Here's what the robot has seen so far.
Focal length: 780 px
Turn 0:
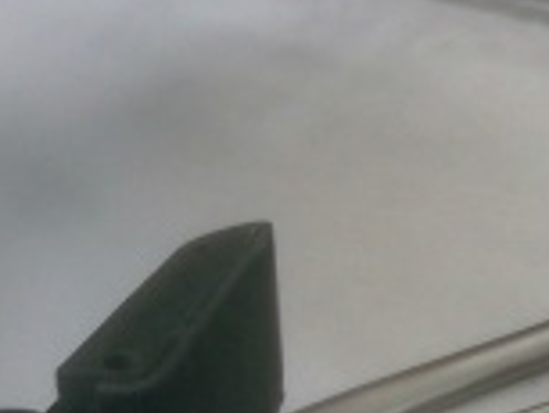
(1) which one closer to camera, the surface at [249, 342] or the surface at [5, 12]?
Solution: The surface at [249, 342].
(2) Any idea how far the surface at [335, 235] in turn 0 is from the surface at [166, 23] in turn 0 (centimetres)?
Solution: 19.6 cm.
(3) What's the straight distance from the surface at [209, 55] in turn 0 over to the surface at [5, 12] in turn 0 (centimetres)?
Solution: 18.5 cm.
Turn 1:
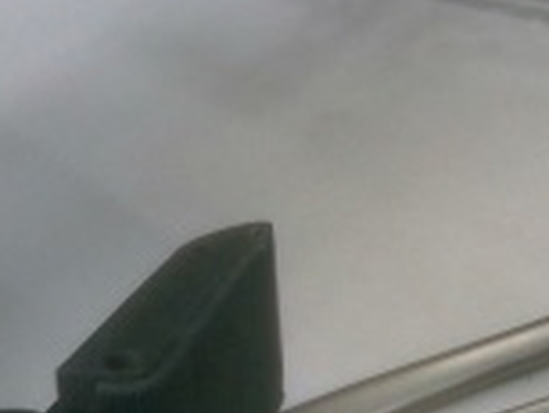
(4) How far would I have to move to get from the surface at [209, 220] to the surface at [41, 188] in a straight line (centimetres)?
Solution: 9.5 cm.
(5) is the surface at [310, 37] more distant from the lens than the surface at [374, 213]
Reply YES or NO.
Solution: YES.
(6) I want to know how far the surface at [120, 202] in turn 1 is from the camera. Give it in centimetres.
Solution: 32.1 cm.
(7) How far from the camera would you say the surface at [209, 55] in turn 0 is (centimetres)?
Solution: 37.1 cm.
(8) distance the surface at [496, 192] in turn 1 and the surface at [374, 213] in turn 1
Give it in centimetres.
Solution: 4.1 cm.
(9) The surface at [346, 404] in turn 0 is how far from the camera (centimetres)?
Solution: 20.4 cm.
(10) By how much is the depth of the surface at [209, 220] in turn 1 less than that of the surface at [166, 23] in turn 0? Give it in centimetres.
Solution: 12.0 cm.
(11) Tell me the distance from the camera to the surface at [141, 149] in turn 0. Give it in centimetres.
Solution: 33.9 cm.
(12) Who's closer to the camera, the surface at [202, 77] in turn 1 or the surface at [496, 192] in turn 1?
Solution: The surface at [496, 192] in turn 1.
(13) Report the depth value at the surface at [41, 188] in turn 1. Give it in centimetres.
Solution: 35.1 cm.
